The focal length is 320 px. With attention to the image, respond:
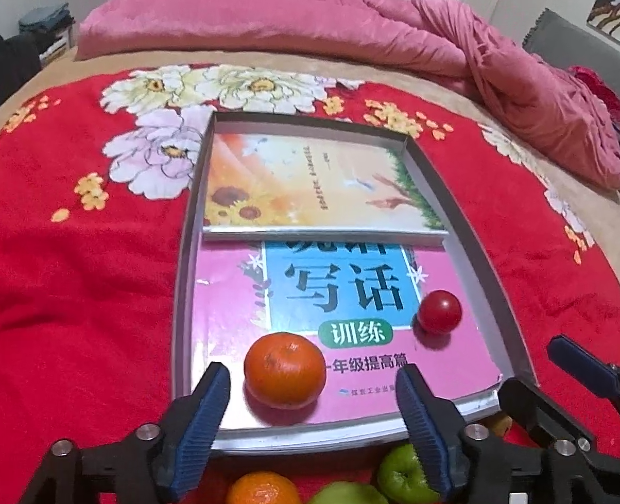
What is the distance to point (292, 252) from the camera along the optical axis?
9.08 inches

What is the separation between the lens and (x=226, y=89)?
37.4 cm

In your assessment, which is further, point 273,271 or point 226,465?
point 273,271

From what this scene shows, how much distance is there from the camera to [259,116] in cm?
30.8

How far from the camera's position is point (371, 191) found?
0.285 meters

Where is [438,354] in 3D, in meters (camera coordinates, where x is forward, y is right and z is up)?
(0.198, 0.089, -0.070)

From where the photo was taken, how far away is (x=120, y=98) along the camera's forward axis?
0.318 meters

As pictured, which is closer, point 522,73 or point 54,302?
point 54,302

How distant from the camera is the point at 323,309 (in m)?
0.205

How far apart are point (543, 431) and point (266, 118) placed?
336mm

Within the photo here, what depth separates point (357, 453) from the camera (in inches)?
5.94

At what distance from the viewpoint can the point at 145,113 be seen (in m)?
0.307

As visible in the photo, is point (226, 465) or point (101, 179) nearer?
point (226, 465)

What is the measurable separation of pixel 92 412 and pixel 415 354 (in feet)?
0.676

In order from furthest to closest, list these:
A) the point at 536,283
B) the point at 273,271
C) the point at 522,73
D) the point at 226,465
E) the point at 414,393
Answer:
the point at 522,73
the point at 536,283
the point at 273,271
the point at 226,465
the point at 414,393

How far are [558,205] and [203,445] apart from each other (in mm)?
524

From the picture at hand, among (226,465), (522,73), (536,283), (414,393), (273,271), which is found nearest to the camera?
(414,393)

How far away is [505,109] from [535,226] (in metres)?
0.403

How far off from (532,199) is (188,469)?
471 millimetres

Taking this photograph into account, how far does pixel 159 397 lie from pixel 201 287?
0.250 ft

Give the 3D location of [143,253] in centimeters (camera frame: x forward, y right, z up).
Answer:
(20.2, -11.6, 0.2)

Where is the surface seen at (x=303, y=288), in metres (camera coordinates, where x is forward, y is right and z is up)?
(0.213, -0.004, -0.024)

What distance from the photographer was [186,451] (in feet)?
0.224
